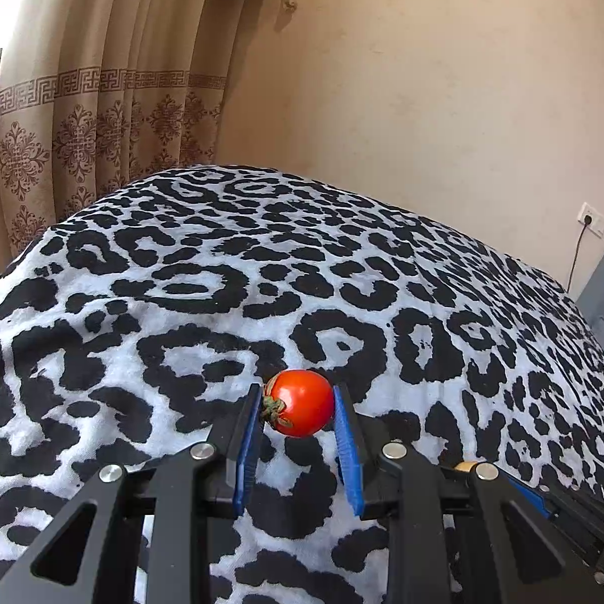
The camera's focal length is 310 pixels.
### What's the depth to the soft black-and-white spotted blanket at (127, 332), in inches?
6.7 in or so.

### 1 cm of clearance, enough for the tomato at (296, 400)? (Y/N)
N

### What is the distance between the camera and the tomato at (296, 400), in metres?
Close to 0.110 m.

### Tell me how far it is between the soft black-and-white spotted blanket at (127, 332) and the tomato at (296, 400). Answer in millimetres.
Roughly 124 mm.

